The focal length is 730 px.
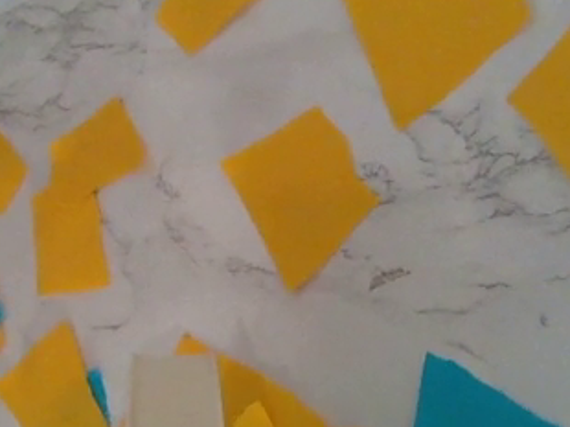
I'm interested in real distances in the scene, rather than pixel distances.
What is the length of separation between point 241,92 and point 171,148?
0.038 meters

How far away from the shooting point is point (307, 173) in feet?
0.890

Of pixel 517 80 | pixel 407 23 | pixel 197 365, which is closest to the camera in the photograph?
pixel 197 365

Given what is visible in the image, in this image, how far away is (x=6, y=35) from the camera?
0.368 m

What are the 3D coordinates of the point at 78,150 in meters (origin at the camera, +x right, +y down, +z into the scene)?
(-0.096, -0.030, 0.327)

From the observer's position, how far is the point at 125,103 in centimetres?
31.9

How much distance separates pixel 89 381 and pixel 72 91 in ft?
0.450

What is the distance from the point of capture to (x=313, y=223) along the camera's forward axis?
266 millimetres

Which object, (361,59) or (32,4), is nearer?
(361,59)

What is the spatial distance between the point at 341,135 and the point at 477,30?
57 mm

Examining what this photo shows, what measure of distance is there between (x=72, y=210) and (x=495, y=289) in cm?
18.3

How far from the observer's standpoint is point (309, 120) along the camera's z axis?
276 millimetres

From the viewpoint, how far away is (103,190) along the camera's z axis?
314mm

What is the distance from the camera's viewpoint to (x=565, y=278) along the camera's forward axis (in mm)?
227

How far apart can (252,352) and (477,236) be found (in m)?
0.088

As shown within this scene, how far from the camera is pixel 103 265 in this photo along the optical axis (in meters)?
0.305

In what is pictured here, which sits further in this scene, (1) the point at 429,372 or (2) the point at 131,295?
(2) the point at 131,295

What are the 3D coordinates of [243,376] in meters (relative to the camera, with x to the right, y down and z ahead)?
(-0.016, 0.059, 0.265)

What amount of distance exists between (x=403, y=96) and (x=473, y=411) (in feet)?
0.350

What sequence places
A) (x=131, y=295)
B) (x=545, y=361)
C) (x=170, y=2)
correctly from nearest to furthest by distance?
(x=545, y=361), (x=131, y=295), (x=170, y=2)

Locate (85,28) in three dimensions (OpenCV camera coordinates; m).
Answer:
(-0.097, -0.090, 0.342)

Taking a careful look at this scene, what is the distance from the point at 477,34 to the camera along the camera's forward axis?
255 mm

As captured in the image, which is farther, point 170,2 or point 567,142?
point 170,2
